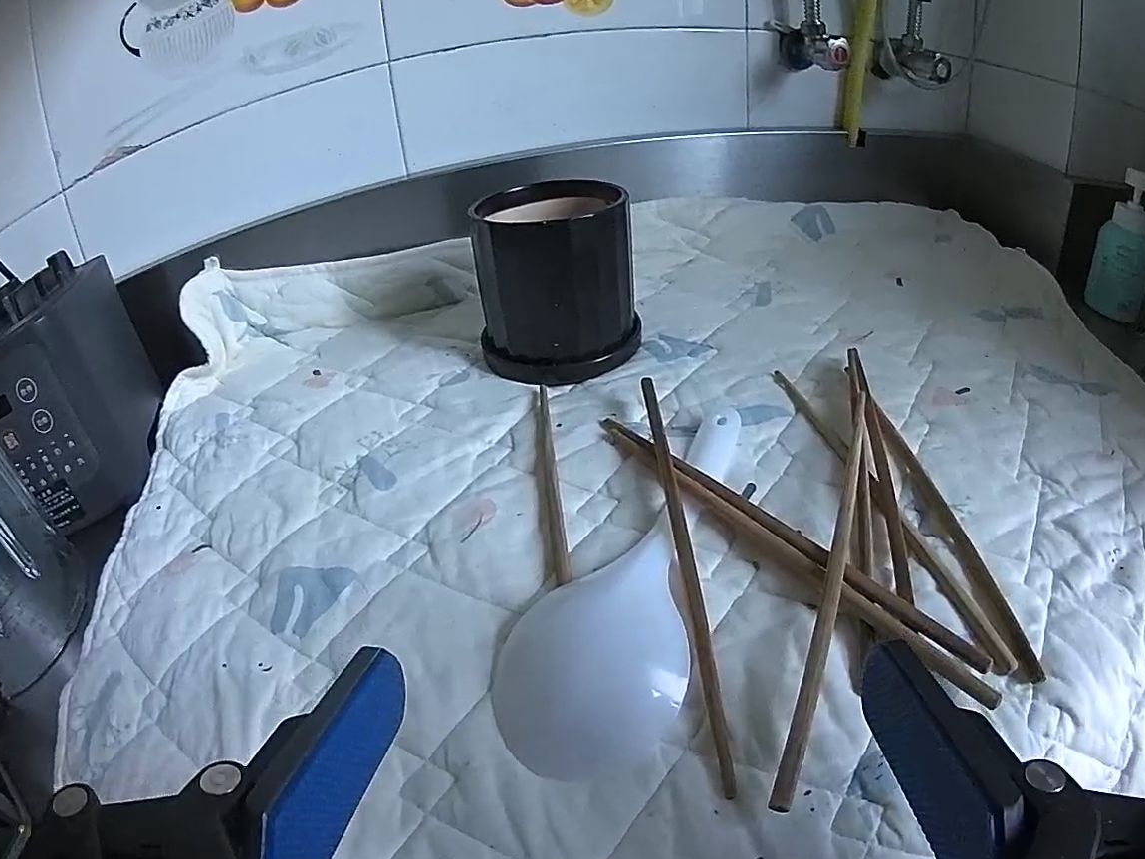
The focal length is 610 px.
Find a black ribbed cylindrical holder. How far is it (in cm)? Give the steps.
Position in the image: (557, 294)
Opposite edges: (479, 291), (632, 275)
Apparent size = sqrt((632 - 479)**2 + (291 - 275)**2) = 154 px
True size ~ 9.7 cm
Depth = focal length * true size / apparent size = 610 * 9.7 / 154 = 38.4 cm
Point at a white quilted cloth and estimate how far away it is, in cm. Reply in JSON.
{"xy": [313, 542], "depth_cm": 28.5}
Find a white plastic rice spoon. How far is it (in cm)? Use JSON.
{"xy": [606, 662], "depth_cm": 22.8}
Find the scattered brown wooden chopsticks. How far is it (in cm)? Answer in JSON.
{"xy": [863, 540], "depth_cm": 26.2}
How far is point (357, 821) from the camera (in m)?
0.180
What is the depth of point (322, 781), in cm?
7.4
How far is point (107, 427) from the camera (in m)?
0.299
